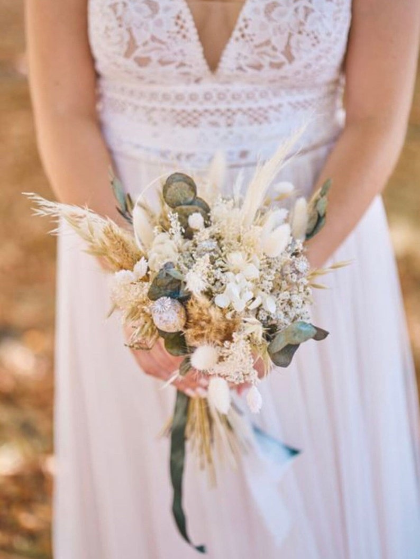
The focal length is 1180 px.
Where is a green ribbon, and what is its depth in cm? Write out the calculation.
Location: (179, 464)
Edges: (177, 392), (185, 540)
Apparent size = sqrt((185 - 177)^2 + (540 - 392)^2) = 148 px
Physical size: about 16.3 cm
Distance from the camera = focal length * physical size / apparent size = 1180 * 16.3 / 148 = 130.0 cm
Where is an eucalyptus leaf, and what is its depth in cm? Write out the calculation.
Location: (318, 211)
Edges: (308, 239), (328, 179)
Apparent size = sqrt((328 - 308)^2 + (239 - 179)^2) = 63 px
Physical size: about 6.2 cm
Distance from the camera = focal length * physical size / apparent size = 1180 * 6.2 / 63 = 116.1 cm
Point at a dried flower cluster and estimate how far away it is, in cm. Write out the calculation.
Location: (211, 274)
Edges: (36, 198), (325, 332)
Apparent size = sqrt((325 - 36)^2 + (332 - 198)^2) = 319 px
Physical size: about 28.6 cm
Distance from the camera = focal length * physical size / apparent size = 1180 * 28.6 / 319 = 105.8 cm
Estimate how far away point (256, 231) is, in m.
1.048
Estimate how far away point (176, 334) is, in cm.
107.0
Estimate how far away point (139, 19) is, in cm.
124.3
